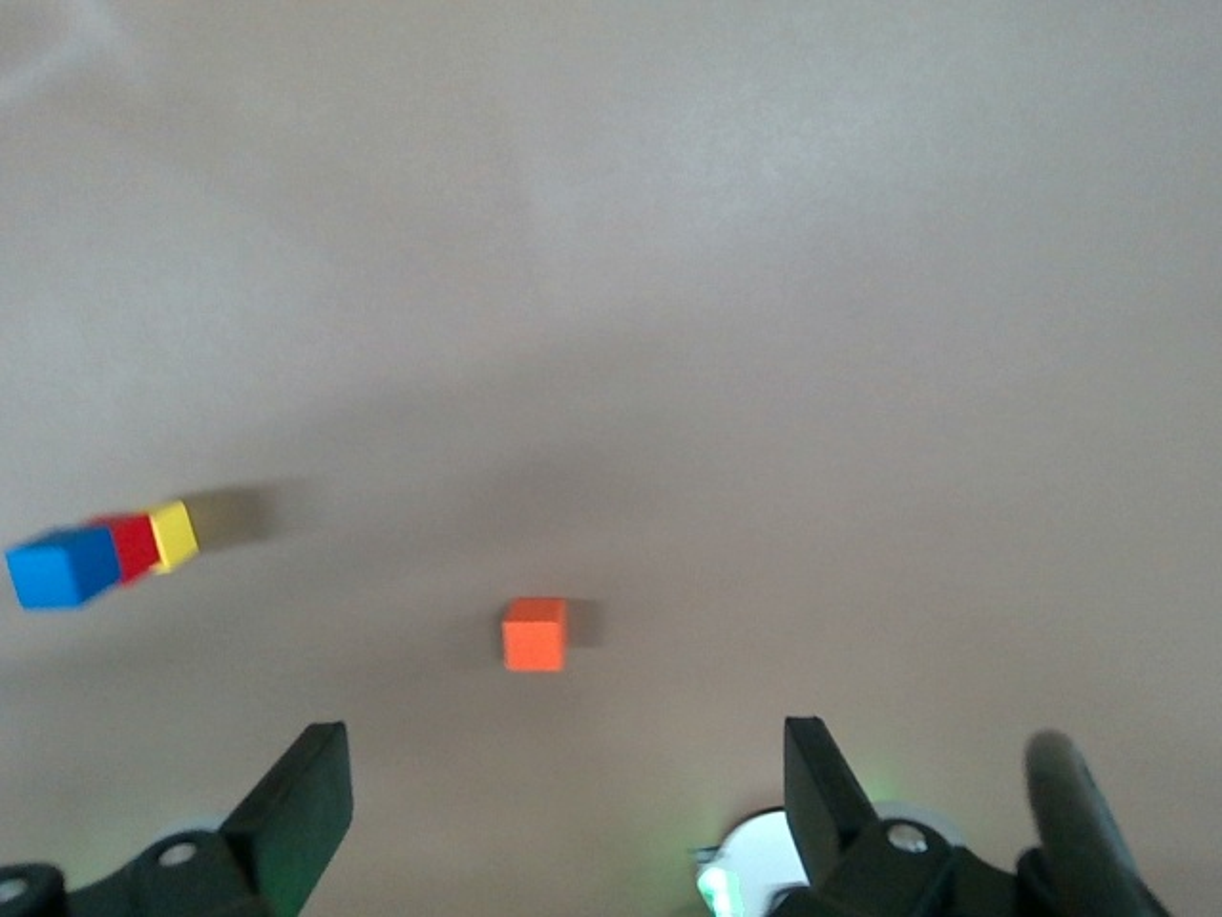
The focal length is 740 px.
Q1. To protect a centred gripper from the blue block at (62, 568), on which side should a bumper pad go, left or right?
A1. left

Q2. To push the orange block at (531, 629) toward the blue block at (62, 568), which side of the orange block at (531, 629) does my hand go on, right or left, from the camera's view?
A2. right

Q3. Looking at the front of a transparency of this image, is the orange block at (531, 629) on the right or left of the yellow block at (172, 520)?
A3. right

